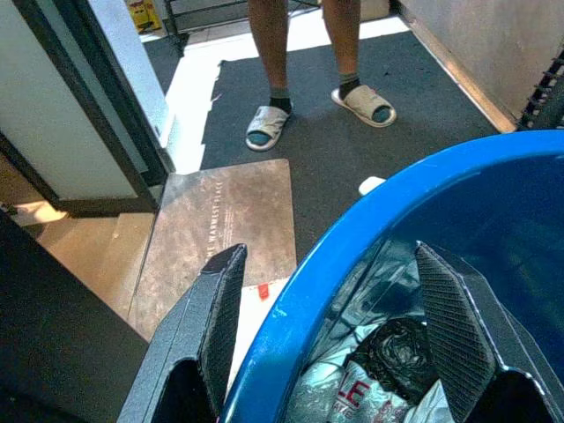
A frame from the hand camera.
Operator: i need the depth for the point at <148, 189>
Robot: 974 mm
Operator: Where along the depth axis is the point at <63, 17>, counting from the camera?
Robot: 749 mm
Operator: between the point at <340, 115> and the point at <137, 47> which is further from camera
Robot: the point at <340, 115>
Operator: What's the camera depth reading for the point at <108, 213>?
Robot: 1033 mm
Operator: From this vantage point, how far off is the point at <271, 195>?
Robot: 958 mm
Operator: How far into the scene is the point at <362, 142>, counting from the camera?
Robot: 1062 mm
